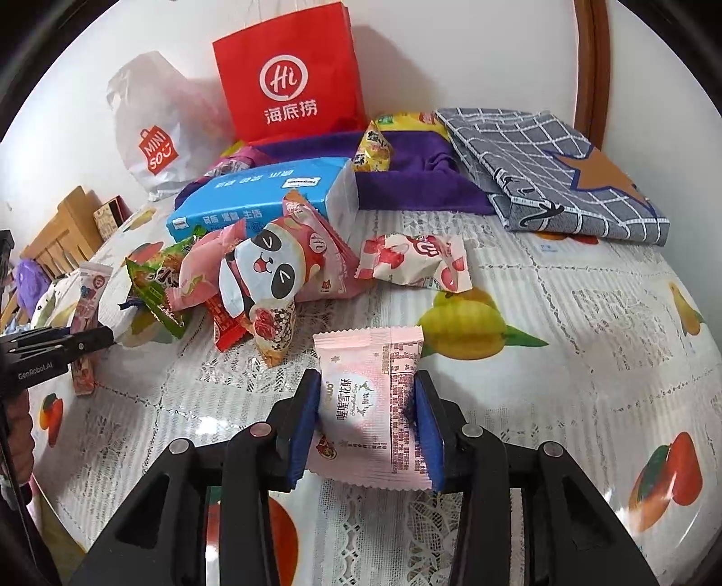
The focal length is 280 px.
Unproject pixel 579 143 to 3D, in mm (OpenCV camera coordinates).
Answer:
(338, -260, 285)

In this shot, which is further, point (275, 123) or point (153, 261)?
point (275, 123)

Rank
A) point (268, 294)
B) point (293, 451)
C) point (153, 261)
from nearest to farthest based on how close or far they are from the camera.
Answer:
point (293, 451)
point (268, 294)
point (153, 261)

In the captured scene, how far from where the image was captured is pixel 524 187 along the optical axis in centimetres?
19.5

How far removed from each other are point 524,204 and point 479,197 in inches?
2.25

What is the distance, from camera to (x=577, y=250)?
188mm

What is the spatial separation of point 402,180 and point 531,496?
0.24 m

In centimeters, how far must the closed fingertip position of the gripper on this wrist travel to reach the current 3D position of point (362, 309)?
5.4

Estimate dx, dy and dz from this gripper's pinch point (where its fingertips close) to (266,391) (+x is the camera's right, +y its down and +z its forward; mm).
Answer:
(-53, 7, 2)

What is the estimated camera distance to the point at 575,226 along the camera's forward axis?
0.619 ft

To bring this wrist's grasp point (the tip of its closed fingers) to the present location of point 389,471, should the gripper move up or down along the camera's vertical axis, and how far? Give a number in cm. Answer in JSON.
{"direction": "down", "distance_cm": 2.9}

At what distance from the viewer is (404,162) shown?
0.33 metres

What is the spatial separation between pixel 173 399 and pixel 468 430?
15.7 centimetres

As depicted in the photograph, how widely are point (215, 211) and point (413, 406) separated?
0.617 ft

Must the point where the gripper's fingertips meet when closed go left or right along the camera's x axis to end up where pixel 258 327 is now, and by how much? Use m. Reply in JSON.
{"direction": "left", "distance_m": 0.053}

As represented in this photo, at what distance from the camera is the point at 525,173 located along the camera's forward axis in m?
0.23

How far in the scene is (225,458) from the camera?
0.06 meters

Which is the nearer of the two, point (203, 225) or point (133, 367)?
point (133, 367)

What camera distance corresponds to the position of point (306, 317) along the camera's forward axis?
0.556ft

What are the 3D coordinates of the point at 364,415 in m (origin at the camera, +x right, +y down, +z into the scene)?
(-0.001, 0.044, 0.105)

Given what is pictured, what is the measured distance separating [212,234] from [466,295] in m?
0.17

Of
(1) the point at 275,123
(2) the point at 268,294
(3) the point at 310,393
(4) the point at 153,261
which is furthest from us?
(1) the point at 275,123

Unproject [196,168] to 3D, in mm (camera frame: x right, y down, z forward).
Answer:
(-318, -258, 402)

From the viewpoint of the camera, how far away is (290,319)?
13.1 cm

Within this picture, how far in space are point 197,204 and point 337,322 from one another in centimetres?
15.9

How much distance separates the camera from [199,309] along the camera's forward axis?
7.19 inches

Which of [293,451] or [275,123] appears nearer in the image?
[293,451]
